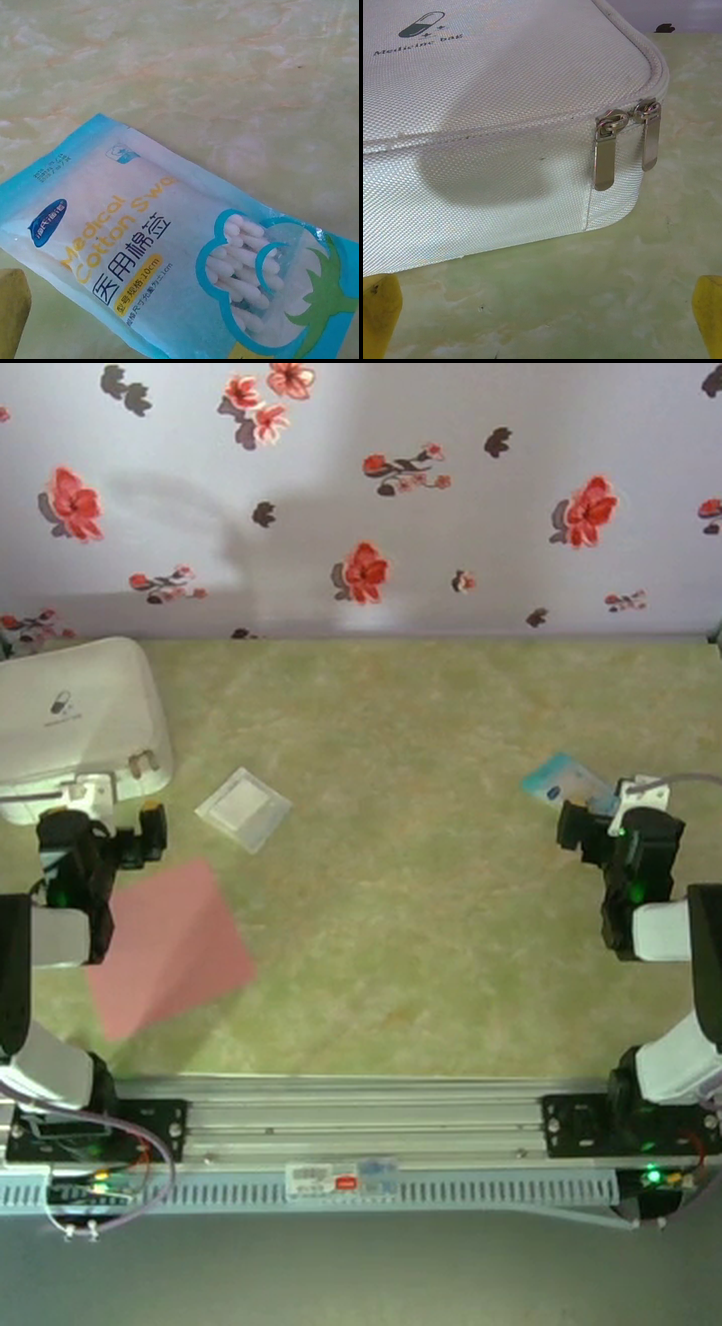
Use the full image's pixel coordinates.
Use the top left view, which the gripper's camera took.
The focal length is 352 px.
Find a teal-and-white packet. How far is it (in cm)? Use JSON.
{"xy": [174, 260], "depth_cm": 14.2}
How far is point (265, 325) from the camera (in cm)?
12.6
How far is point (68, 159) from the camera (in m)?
0.198
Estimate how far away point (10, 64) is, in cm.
27.0
